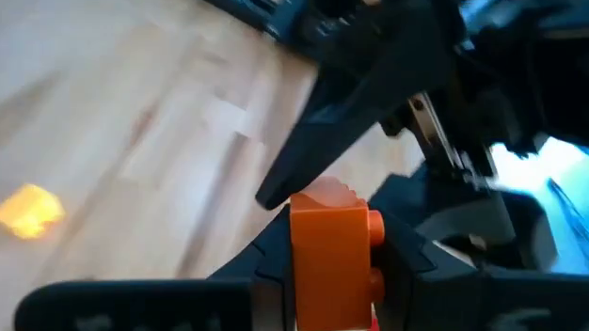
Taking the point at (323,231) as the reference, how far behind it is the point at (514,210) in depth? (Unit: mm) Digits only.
78
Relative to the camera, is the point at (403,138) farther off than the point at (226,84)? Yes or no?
Yes
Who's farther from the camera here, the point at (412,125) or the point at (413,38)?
point at (412,125)
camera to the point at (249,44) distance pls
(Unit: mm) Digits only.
481
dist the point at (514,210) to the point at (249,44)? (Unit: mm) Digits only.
432
